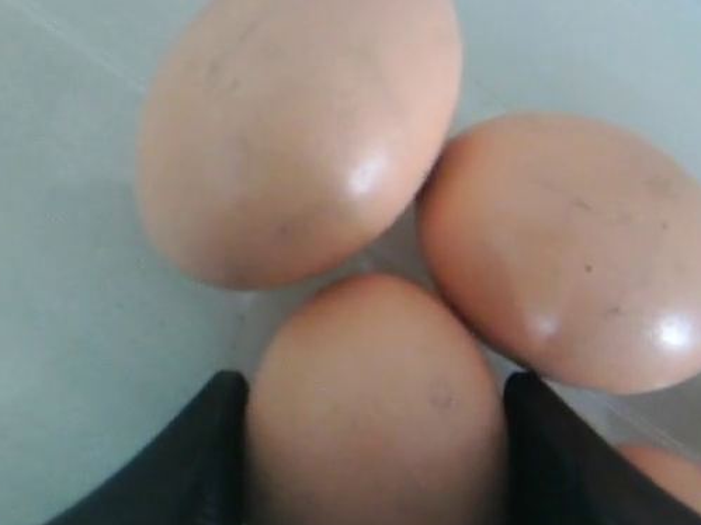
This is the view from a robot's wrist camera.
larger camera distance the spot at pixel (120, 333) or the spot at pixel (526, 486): spot at pixel (120, 333)
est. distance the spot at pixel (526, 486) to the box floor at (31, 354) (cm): 9
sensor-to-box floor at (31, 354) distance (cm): 13
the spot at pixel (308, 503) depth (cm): 9
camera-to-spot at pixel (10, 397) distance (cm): 13
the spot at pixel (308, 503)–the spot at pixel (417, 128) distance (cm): 5
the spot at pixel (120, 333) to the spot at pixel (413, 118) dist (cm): 7
